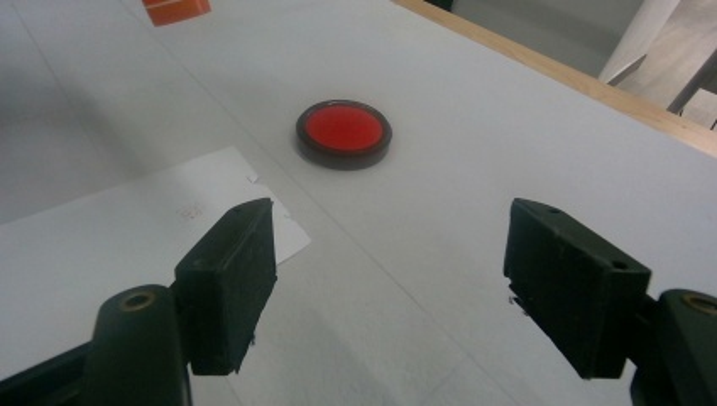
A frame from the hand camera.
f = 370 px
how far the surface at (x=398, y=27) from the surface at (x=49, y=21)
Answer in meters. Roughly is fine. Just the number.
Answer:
0.35
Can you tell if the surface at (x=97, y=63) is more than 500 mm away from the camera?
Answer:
No.
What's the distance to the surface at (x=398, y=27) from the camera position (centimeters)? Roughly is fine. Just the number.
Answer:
43
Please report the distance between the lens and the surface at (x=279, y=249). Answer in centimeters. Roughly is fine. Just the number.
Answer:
20
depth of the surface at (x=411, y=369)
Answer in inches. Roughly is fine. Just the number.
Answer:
6
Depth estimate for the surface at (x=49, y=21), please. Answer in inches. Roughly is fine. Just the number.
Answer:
14
